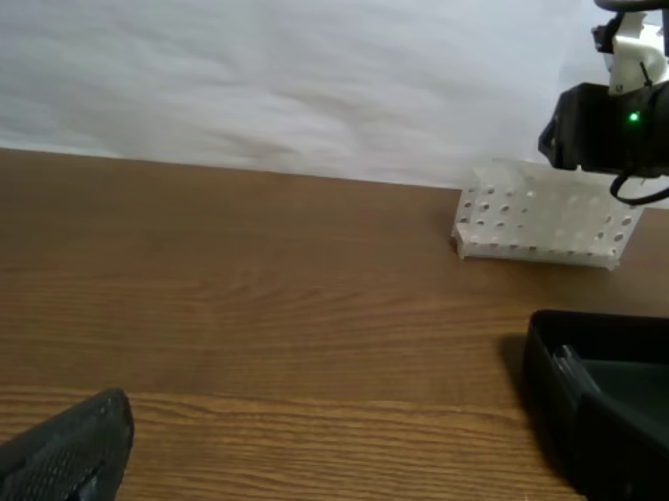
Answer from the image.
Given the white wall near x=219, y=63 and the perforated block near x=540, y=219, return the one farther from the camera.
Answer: white wall
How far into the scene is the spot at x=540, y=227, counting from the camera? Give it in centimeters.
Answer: 46.2
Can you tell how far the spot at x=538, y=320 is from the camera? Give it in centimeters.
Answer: 33.0
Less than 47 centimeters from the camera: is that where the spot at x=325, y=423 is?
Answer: Yes.
